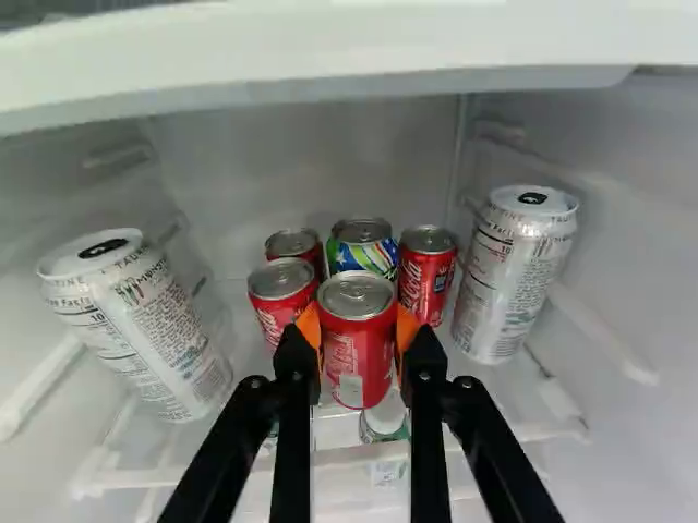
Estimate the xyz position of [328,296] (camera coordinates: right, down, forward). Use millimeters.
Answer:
(-21, 16, 179)

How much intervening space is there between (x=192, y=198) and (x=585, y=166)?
42.4cm

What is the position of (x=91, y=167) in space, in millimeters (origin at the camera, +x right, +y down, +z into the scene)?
(-242, -97, 227)

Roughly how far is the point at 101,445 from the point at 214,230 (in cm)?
27.0

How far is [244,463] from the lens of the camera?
0.105 meters

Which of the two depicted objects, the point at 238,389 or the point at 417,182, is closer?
the point at 238,389

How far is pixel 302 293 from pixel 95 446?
0.210 m

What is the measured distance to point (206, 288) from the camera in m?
0.395

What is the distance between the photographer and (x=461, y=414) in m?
0.115

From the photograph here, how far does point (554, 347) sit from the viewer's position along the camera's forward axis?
0.716ft

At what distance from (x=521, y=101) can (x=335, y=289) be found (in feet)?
0.794

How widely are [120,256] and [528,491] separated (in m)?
0.223

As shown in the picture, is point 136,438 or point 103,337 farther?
point 136,438

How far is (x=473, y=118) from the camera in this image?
31.2 cm

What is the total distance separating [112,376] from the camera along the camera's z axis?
0.226 metres

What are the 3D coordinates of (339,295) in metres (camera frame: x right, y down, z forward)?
(-0.013, 0.015, 0.180)

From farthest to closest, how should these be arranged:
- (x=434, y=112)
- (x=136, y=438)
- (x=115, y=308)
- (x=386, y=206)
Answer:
(x=386, y=206) → (x=434, y=112) → (x=136, y=438) → (x=115, y=308)

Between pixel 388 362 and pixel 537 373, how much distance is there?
0.478ft

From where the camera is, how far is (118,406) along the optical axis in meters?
0.229

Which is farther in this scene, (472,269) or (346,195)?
(346,195)

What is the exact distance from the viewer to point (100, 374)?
8.46 inches

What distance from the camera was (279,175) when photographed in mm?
356

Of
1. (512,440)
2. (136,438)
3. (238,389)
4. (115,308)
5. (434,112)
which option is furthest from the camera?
(434,112)
